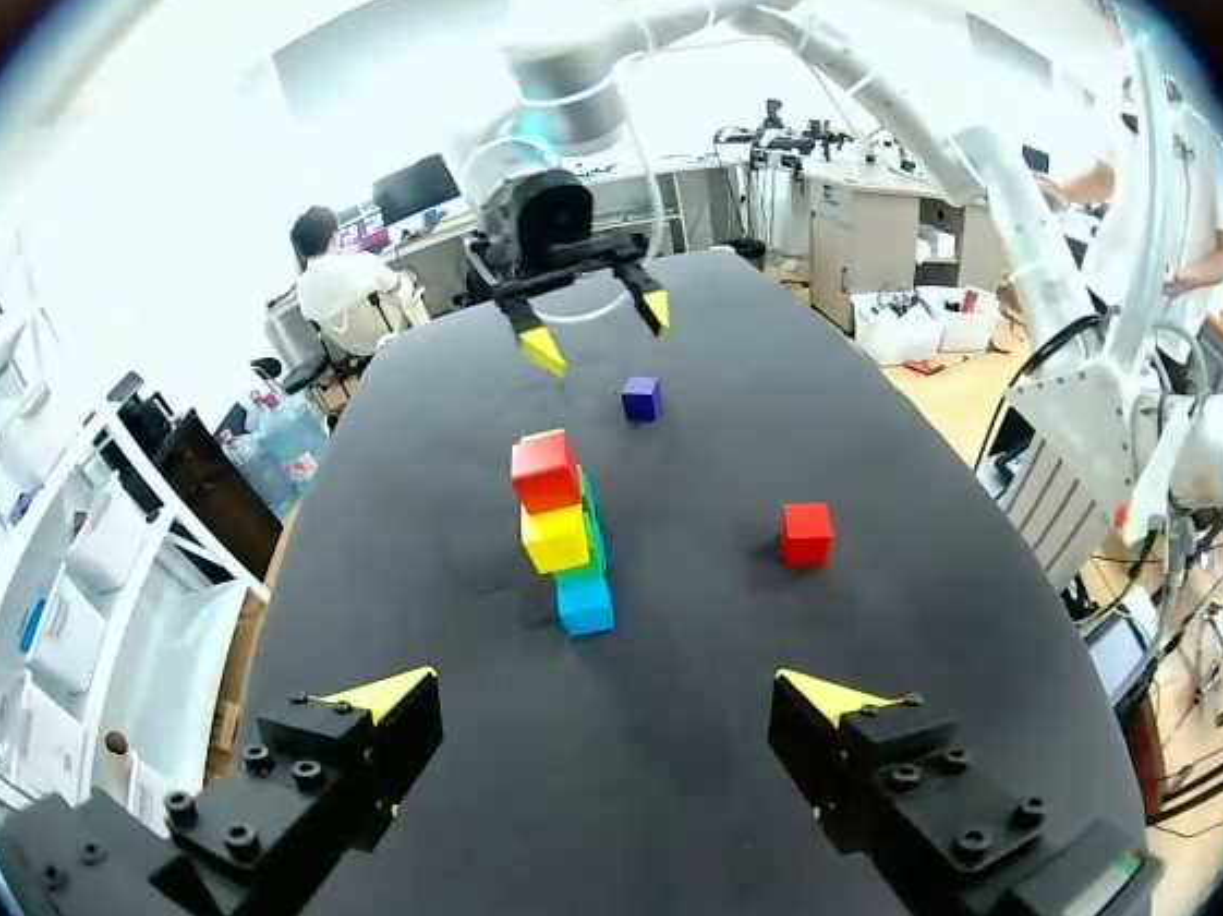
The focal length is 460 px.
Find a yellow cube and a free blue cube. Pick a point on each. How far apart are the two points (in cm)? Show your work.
Yellow cube: at (554, 537), depth ≈ 24.5 cm
Free blue cube: at (585, 598), depth ≈ 28.0 cm
Difference across the image ≈ 4.3 cm
Depth difference = 28.0 − 24.5 = 3.5 cm
Total distance = √(difference across the image² + depth difference²) = √(4.3² + 3.5²) = 5.5 cm
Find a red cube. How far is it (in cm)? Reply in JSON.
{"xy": [807, 531], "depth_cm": 28.0}
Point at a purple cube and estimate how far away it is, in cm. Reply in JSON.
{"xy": [642, 389], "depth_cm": 42.0}
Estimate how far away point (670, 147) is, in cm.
214.5
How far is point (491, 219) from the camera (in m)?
0.356
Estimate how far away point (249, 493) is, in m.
1.545
